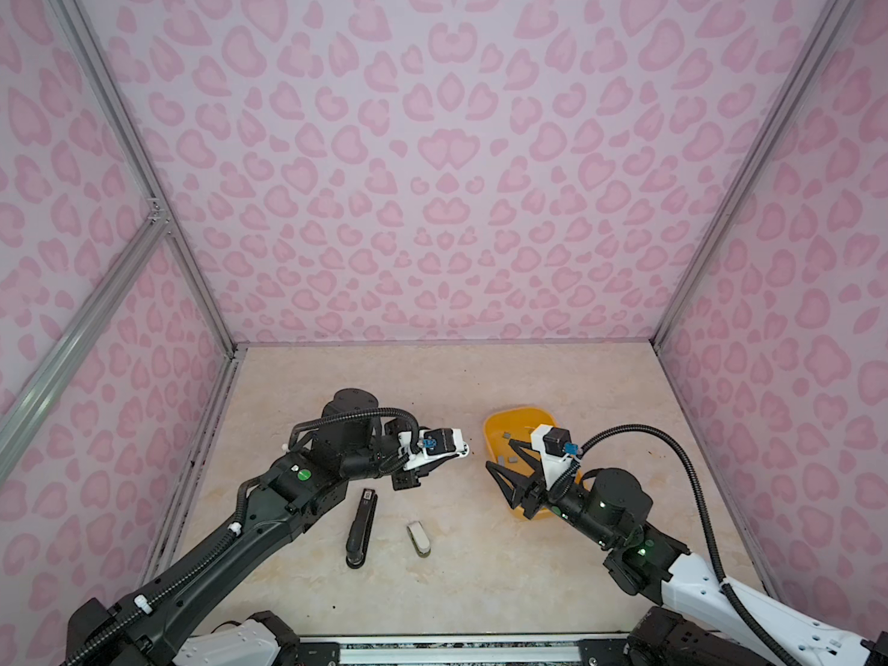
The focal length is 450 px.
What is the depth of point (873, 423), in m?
0.699
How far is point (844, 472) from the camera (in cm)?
74.8
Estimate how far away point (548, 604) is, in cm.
81.4
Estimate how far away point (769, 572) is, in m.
0.894
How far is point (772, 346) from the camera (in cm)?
88.5
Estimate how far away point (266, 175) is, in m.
0.919
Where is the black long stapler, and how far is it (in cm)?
(361, 526), 86.8 cm
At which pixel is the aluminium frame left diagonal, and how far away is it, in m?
(157, 224), 0.915 m
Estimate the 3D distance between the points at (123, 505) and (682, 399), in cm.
129.7
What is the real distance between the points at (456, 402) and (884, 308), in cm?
76.5
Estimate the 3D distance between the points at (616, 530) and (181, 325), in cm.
99.3
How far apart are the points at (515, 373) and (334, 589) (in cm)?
66.8
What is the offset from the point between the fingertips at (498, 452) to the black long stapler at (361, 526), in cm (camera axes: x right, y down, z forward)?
-24.2, 16.3, 13.2
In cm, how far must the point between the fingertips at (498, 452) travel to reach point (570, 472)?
14.7
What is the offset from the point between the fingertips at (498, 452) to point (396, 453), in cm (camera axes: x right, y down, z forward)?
-16.0, -1.7, -11.9
